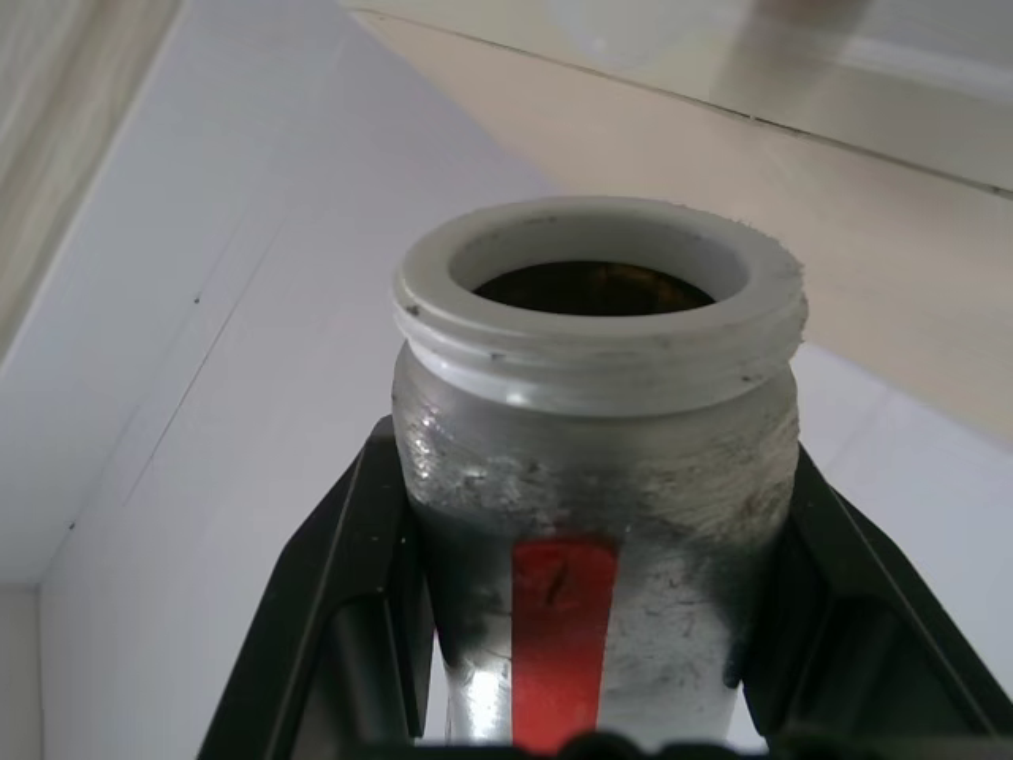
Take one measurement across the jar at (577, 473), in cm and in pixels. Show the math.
Real size ~ 4.1 cm
Endpoints: (404, 471), (792, 477)
Apparent size = sqrt((792 - 404)**2 + (477 - 471)**2) = 388 px
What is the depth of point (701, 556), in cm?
6.1
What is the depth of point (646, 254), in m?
0.070
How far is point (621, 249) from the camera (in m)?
0.071
